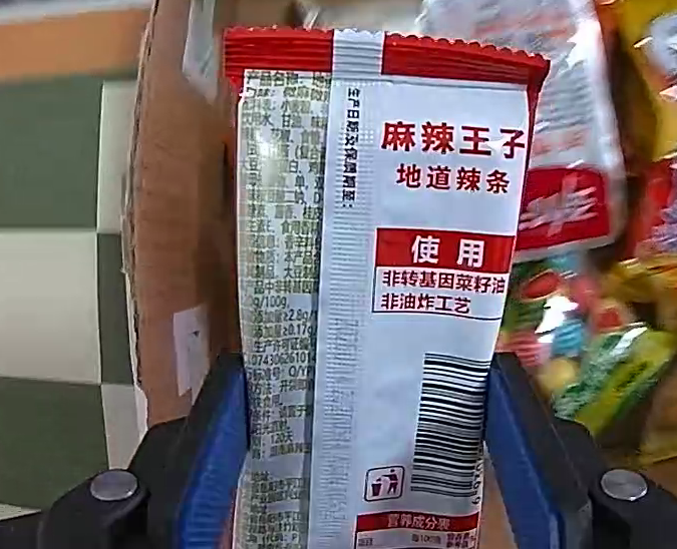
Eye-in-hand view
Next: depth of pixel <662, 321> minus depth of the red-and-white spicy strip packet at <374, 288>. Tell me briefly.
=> Close to 12.6 centimetres.
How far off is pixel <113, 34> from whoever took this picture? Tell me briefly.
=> About 26.9 centimetres from the camera.
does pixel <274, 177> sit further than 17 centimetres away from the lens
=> no
